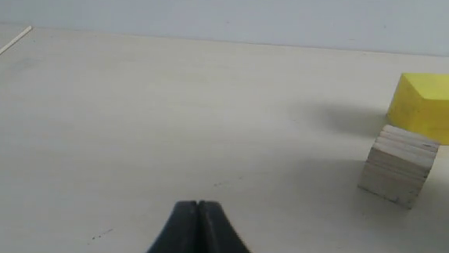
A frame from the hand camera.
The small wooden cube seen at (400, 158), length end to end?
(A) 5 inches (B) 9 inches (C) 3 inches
C
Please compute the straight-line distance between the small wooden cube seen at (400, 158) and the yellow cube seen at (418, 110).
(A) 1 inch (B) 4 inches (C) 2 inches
B
